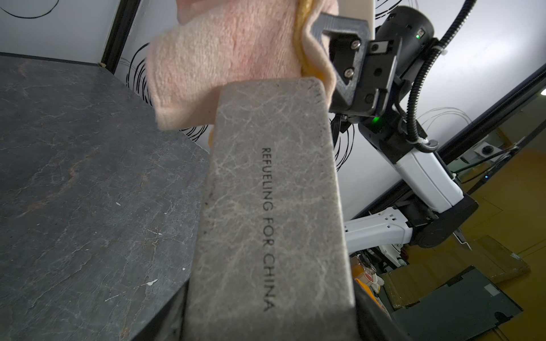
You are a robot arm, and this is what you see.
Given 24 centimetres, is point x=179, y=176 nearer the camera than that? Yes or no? No
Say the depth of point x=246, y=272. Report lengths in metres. Point x=246, y=272 sits about 0.079 metres away.
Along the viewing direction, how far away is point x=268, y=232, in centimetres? About 8.6 centimetres.
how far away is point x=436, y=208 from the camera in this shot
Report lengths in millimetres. Roughly 347 millimetres from the viewpoint.
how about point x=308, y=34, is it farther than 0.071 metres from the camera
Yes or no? Yes
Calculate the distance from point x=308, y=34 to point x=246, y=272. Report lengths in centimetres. 13.1 centimetres or so.
